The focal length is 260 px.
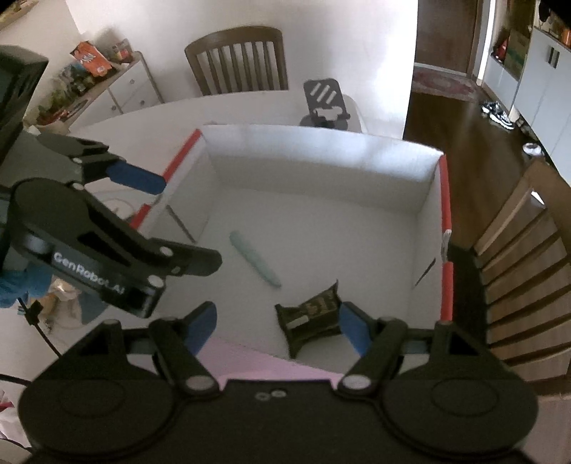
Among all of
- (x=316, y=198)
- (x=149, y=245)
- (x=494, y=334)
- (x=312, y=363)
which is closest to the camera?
(x=149, y=245)

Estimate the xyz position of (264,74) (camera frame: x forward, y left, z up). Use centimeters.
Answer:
(103.2, 6.4, 76.8)

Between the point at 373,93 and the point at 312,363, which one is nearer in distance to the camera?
the point at 312,363

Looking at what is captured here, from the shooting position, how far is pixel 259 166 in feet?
1.056

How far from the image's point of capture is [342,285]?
27.7 cm

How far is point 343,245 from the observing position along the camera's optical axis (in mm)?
301

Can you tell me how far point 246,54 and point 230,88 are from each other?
0.199 metres

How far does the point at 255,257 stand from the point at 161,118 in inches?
18.54

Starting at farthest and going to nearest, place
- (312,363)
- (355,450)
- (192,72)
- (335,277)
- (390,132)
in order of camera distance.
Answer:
(390,132), (192,72), (335,277), (312,363), (355,450)

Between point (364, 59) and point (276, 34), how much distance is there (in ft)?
1.299

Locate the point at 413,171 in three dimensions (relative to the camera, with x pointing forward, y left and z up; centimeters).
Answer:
(24.7, -14.2, 7.7)

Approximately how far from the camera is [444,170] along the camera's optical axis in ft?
0.681

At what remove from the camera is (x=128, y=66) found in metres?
0.916

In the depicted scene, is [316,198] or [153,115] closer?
[316,198]

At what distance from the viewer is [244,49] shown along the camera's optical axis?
3.102ft

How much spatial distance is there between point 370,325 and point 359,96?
1278 millimetres

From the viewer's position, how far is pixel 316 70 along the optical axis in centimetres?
100.6

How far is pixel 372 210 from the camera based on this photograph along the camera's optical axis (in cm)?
31.8

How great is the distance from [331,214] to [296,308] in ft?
0.440

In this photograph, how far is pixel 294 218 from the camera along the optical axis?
1.084 feet

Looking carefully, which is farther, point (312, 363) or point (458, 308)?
point (458, 308)

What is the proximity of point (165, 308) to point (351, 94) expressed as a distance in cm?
121.4

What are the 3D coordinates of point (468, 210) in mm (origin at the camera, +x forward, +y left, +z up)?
(1123, -992, 178)
